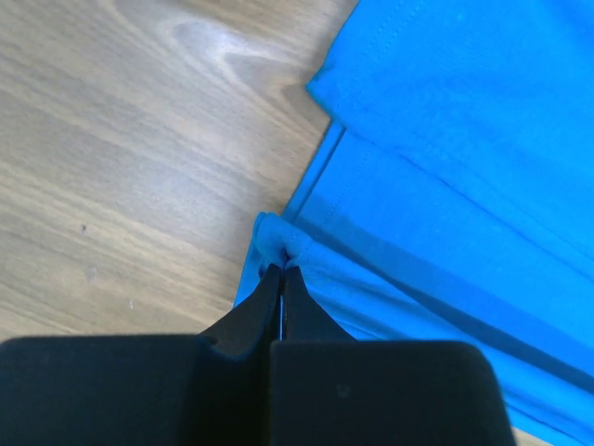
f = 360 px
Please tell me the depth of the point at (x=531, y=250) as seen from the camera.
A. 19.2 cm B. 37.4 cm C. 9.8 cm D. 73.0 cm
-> A
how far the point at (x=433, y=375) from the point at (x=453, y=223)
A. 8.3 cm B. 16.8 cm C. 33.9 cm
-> B
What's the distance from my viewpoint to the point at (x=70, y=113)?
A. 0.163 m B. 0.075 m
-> A
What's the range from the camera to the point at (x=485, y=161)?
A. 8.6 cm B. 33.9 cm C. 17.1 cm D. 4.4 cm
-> C
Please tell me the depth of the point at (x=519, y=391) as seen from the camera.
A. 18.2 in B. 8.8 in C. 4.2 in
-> B
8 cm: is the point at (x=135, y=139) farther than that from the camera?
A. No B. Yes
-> B
